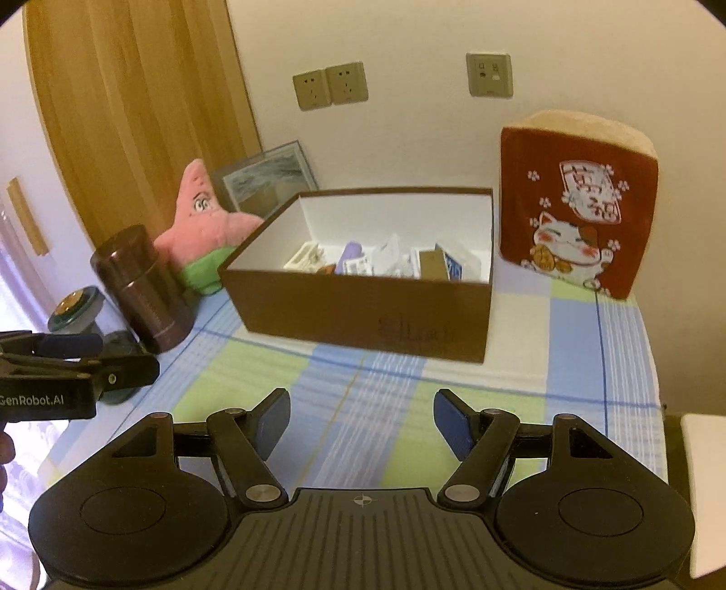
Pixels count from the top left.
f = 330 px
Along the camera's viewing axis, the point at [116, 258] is 38.9 centimetres out.
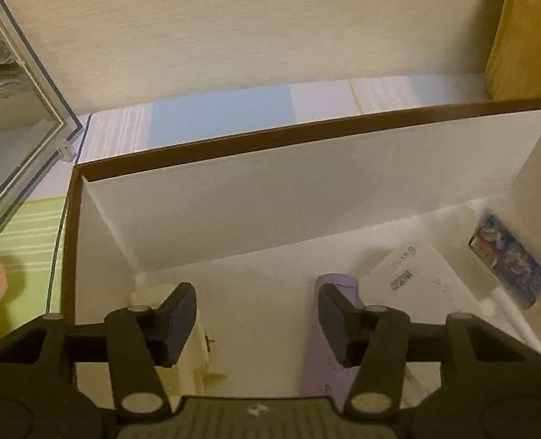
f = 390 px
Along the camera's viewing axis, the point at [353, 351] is 9.8 centimetres out.
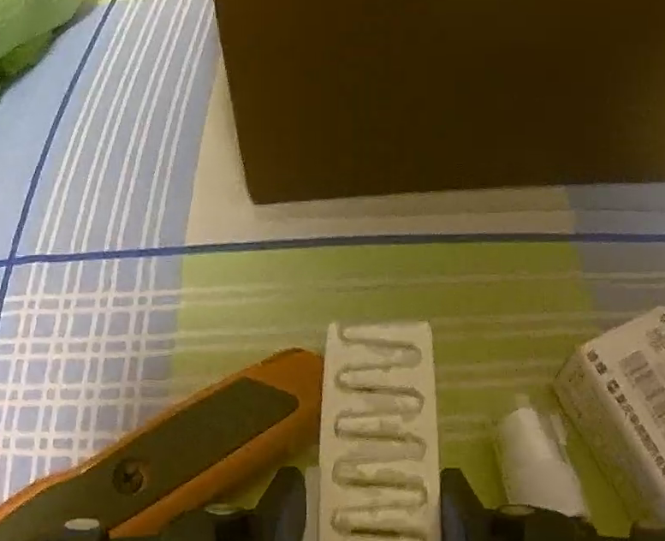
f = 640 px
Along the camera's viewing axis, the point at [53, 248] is 23.3 centimetres out.
